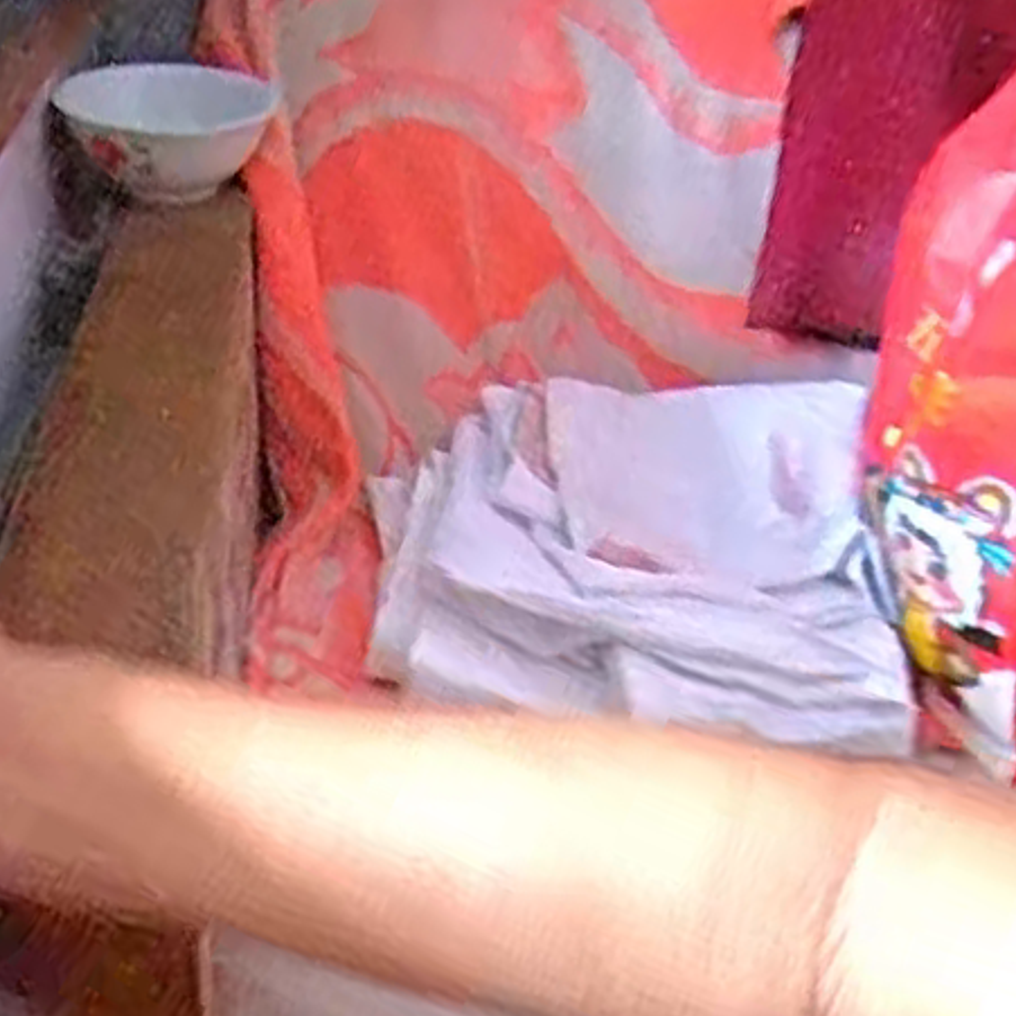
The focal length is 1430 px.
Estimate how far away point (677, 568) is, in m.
0.84
